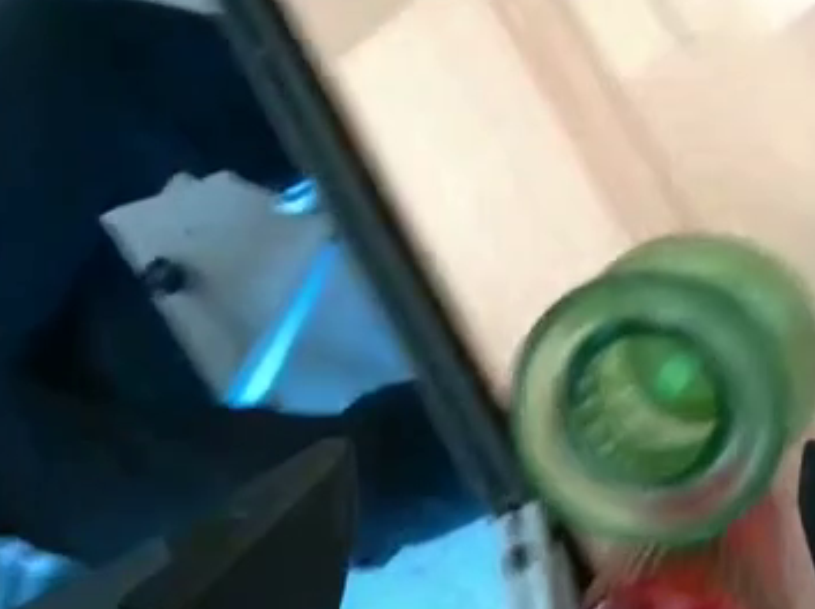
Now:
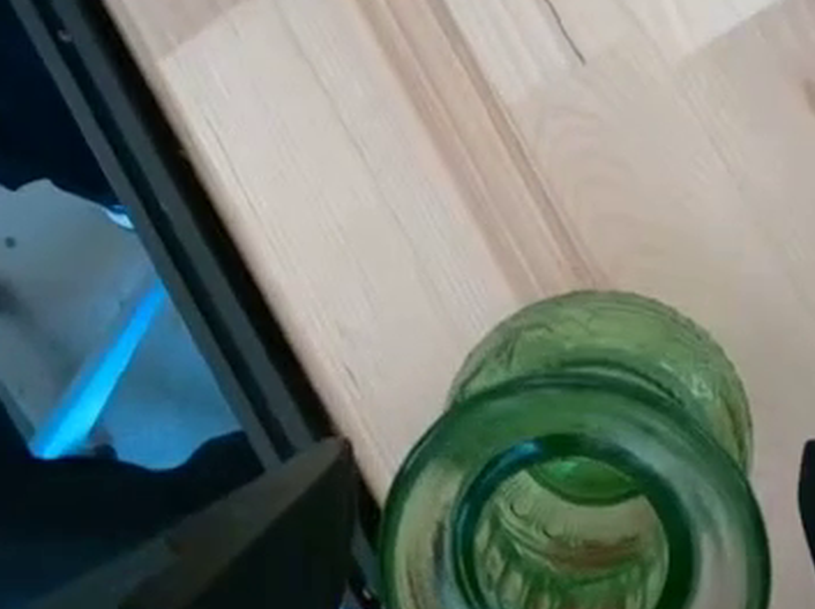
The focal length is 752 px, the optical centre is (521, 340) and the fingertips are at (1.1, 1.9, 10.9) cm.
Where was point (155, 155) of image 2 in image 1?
[332, 143]
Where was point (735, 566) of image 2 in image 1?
[759, 437]
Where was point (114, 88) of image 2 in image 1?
[300, 89]
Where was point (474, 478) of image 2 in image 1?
[584, 338]
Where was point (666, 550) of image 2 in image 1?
[711, 423]
